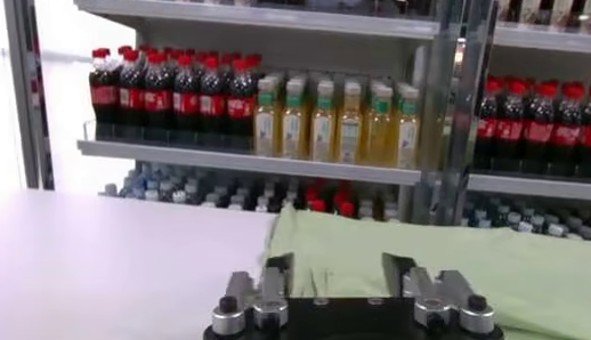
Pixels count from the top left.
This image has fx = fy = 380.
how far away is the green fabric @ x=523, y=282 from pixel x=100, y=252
about 37.2 cm
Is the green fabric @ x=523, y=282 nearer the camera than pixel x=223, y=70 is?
yes
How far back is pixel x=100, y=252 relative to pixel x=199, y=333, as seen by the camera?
about 8.7 cm
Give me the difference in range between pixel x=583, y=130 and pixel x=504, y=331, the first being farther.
about 63.2 cm
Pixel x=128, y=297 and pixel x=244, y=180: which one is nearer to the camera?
pixel x=128, y=297
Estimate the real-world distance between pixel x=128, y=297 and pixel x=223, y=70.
about 76.9 cm
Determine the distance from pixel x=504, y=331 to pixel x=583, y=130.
about 87.7 cm
